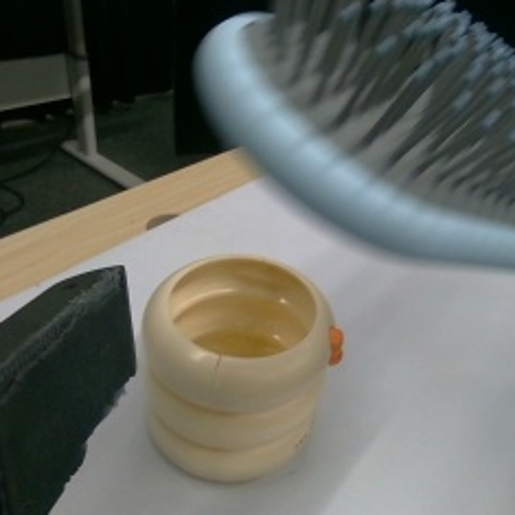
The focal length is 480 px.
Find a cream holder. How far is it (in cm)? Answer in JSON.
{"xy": [242, 336], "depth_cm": 30.2}
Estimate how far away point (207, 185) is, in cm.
56.6
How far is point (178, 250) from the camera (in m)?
0.429
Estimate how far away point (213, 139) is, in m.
1.641
